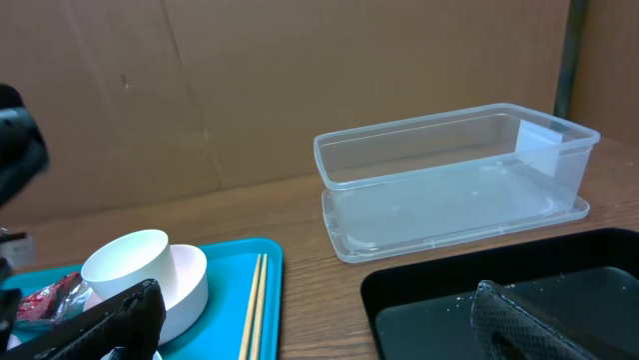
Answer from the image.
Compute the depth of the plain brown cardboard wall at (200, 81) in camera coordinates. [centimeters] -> 55.6
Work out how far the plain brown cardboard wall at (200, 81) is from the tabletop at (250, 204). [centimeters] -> 22.9
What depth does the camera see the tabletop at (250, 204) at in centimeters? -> 57.5
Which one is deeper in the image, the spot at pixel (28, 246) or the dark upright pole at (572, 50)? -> dark upright pole at (572, 50)
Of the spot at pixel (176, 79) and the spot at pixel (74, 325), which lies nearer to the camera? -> spot at pixel (74, 325)
